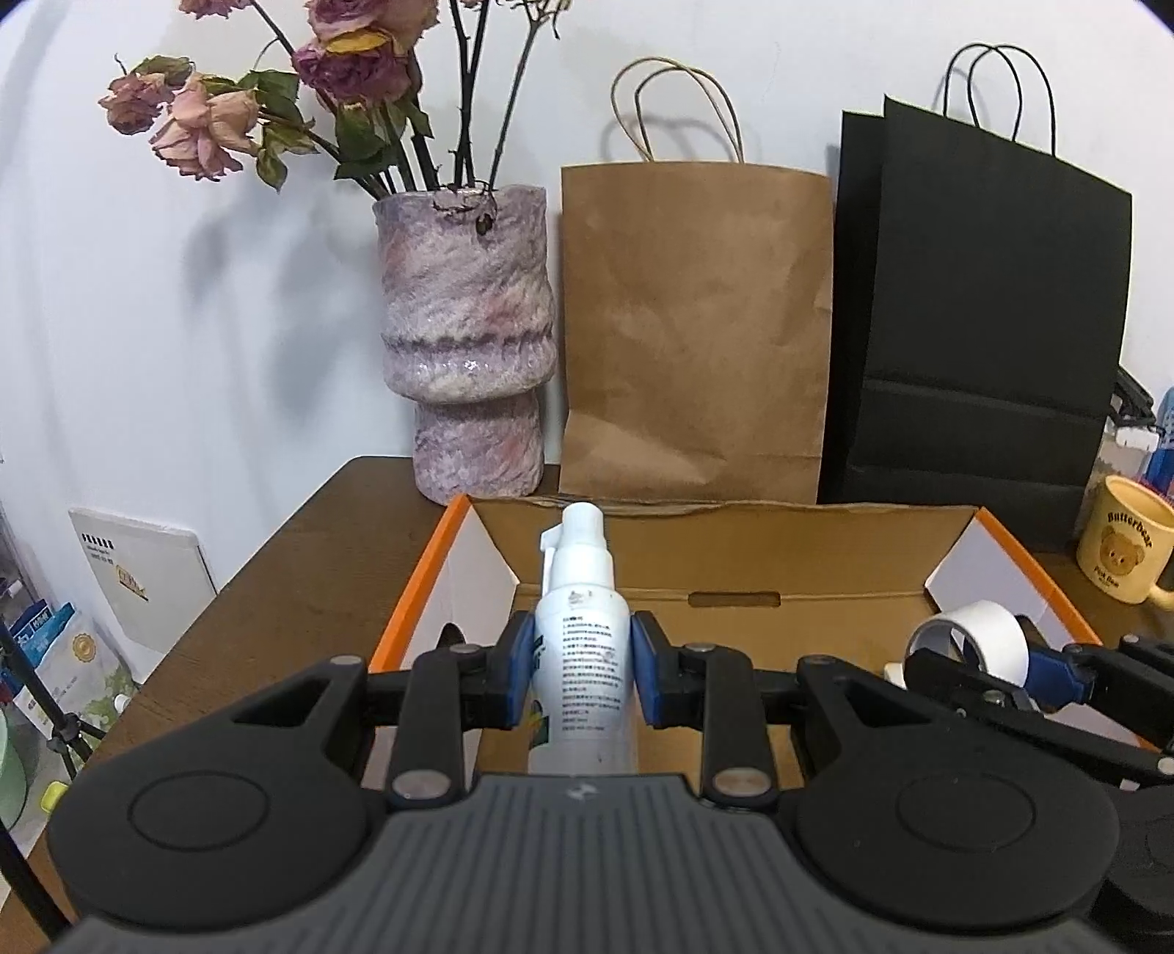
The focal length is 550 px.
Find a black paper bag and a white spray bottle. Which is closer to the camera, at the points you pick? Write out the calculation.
Black paper bag: pixel (980, 296), depth ~ 28.8 cm
White spray bottle: pixel (580, 684), depth ~ 12.5 cm
Comparison: 12.5 < 28.8
Closer to the camera: white spray bottle
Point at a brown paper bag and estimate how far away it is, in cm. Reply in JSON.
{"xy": [695, 269], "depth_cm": 36.1}
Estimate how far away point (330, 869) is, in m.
0.041
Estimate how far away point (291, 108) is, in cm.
28.2
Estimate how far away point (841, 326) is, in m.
0.360
